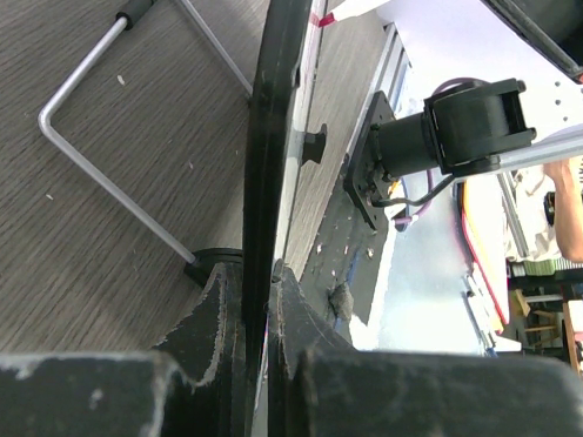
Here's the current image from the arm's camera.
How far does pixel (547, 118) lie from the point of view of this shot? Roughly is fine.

Approximately 45 centimetres.

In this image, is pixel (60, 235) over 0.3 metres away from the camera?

nope

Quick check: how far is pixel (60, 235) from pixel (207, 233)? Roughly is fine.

They're about 10 centimetres apart.

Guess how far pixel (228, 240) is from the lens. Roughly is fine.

Estimated at 29 centimetres.

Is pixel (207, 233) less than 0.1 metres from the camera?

nope

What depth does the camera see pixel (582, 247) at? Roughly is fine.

I'd say 134 centimetres.

